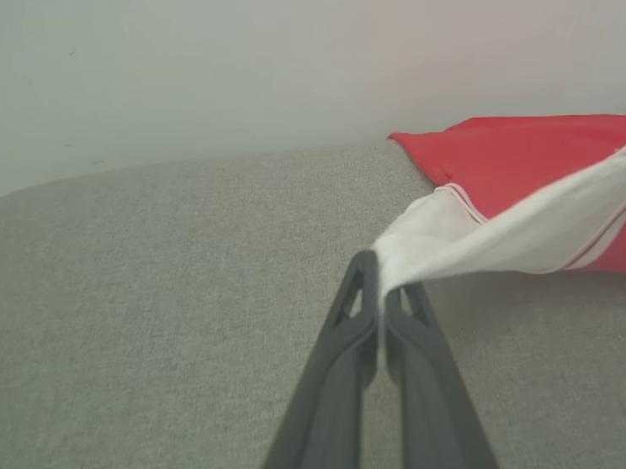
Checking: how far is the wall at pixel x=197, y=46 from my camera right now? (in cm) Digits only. 48.3
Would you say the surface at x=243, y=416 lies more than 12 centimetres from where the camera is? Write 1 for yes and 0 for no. 1
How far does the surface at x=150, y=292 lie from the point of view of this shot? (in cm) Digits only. 26.5
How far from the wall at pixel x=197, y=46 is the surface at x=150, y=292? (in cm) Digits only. 32.9
